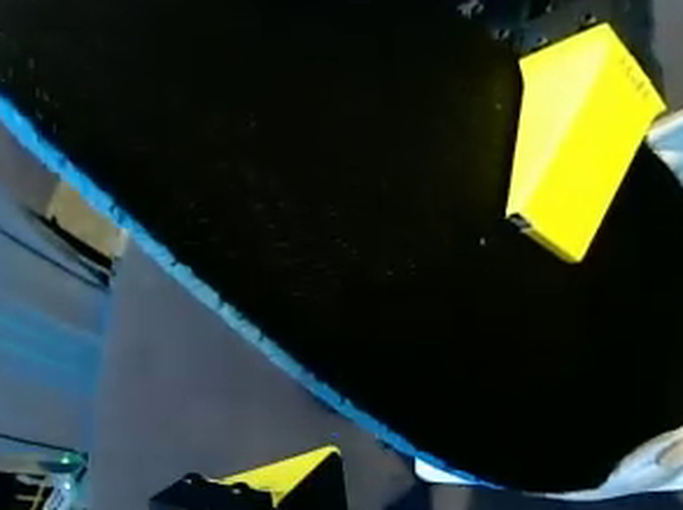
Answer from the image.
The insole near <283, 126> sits 63mm from the camera.
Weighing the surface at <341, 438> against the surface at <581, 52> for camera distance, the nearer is the surface at <581, 52>.
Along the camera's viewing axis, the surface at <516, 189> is 78mm out.
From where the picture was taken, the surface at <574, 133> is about 75mm away.
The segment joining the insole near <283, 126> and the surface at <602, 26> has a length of 60mm.
